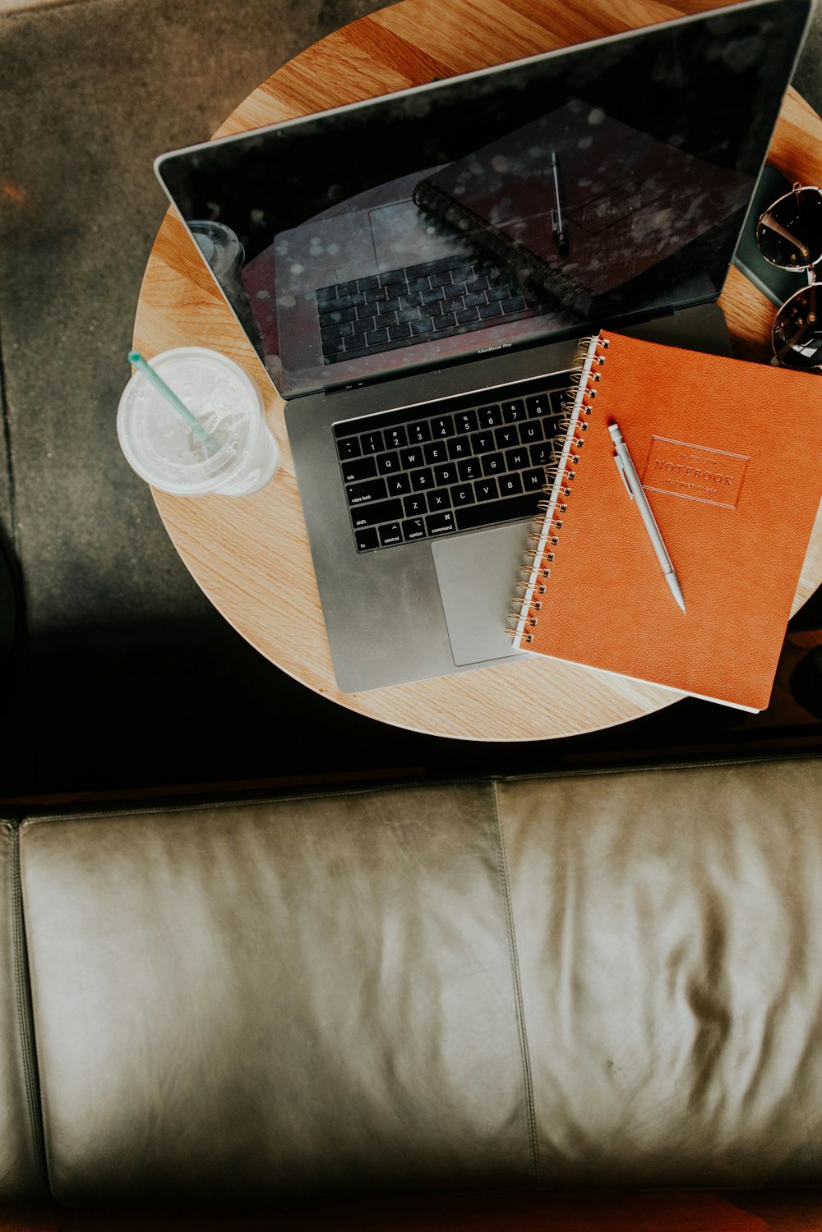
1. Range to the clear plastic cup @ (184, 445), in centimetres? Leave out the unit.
75.6
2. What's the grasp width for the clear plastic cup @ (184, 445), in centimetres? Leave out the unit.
10.8
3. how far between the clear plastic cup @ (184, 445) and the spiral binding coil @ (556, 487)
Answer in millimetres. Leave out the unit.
284
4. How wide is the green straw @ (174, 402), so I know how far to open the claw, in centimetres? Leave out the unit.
0.7
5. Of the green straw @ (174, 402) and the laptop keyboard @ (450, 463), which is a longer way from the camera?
laptop keyboard
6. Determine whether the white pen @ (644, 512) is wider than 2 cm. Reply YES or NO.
NO.
